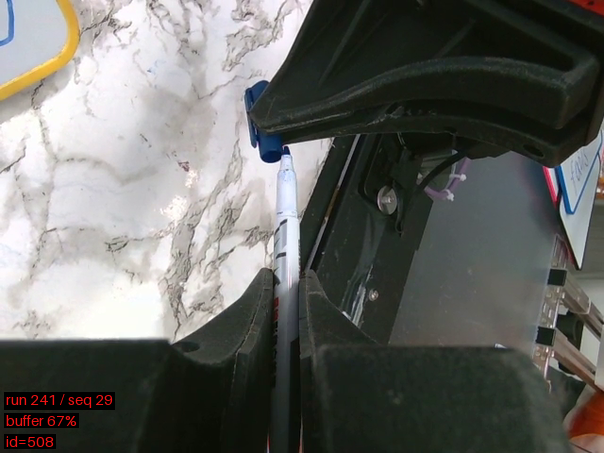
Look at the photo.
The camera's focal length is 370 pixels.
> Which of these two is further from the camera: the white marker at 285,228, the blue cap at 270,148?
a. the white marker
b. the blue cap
b
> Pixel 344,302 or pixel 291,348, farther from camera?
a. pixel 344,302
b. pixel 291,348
a
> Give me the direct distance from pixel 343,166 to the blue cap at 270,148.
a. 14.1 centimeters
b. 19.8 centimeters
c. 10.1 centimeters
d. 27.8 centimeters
b
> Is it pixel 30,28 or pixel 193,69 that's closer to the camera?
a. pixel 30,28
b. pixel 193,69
a
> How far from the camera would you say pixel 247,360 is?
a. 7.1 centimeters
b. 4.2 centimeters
a
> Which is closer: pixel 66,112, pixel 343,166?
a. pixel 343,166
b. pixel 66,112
b
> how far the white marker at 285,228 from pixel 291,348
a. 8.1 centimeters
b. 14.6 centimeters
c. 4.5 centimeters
c
